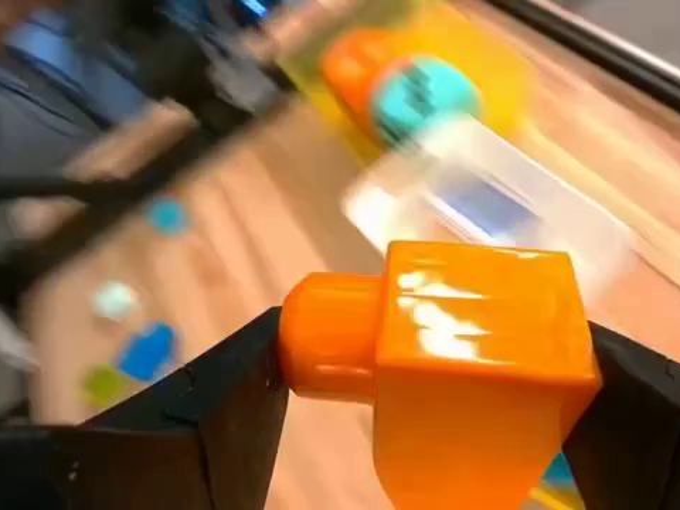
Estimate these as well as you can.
Operator: Which one is farther, camera-wise: pixel (295,135) or pixel (143,359)?
Robot: pixel (295,135)
Operator: Say the depth of pixel (472,33). (Unit: millimeters)
Robot: 472
Operator: Along the viewing direction, how far away is pixel (609,183)? (Unit: millimeters)
Robot: 401
Operator: Need depth of pixel (48,410) from the camera. (Unit: millimeters)
Robot: 547
Operator: distance from camera to pixel (530,473)? (Unit: millimeters)
Robot: 95
Operator: i need the depth for pixel (527,456)
(Unit: millimeters)
Robot: 90
Operator: Please determine how far apart pixel (48,410) and pixel (609,183) are. (Unit: millimeters)
Robot: 641
